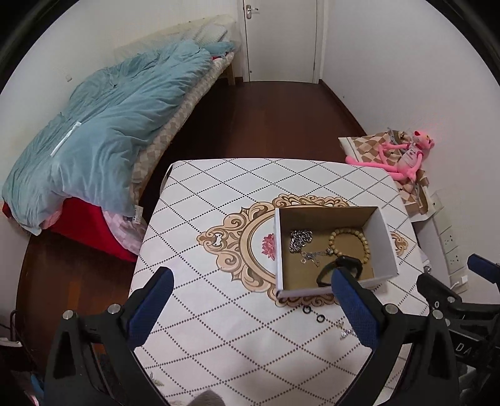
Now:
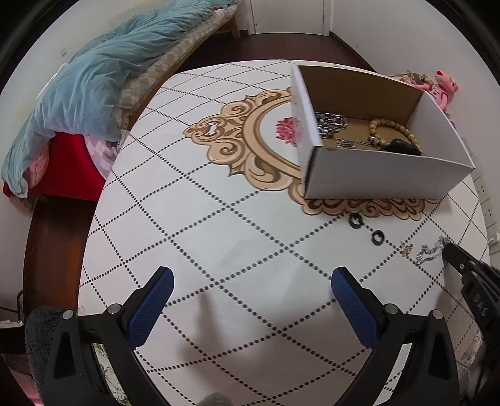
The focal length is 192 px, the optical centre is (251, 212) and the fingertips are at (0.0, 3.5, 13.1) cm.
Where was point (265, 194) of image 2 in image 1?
[253, 294]
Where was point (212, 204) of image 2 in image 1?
[222, 299]
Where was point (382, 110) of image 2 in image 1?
[342, 221]
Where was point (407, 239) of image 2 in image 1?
[341, 318]
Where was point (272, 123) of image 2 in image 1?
[259, 239]
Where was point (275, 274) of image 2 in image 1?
[259, 338]
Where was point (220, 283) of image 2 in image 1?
[229, 342]
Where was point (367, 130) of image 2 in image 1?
[327, 241]
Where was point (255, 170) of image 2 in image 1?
[248, 278]
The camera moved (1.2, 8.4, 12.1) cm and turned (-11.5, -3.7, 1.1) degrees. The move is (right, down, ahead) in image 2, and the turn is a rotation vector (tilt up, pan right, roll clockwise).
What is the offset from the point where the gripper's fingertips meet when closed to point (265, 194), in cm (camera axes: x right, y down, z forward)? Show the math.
In image 1: (253, 294)
Lens distortion: too large to triangulate
Estimated depth ≈ 17.2 cm
Right of the camera = (x − centre x) × depth ÷ focal length = (265 − 251) × 17.2 ÷ 192 = 1.3 cm
Down from the camera = (y − centre y) × depth ÷ focal length = (194 − 212) × 17.2 ÷ 192 = -1.6 cm
From the fingertips = (right, down, depth) − fingertips = (1.3, -1.6, 17.2) − (0.0, 3.5, 13.1) = (1.3, -5.1, 4.1) cm
If I closed now, would that point be between the fingertips? no
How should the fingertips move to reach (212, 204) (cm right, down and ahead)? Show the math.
In image 1: (222, 299)
Lens distortion: too large to triangulate
Estimated depth ≈ 17.4 cm
Right of the camera = (x − centre x) × depth ÷ focal length = (212 − 251) × 17.4 ÷ 192 = -3.5 cm
Down from the camera = (y − centre y) × depth ÷ focal length = (204 − 212) × 17.4 ÷ 192 = -0.7 cm
From the fingertips = (right, down, depth) − fingertips = (-3.5, -0.7, 17.4) − (0.0, 3.5, 13.1) = (-3.5, -4.2, 4.3) cm
If I closed now, would that point be between the fingertips? no
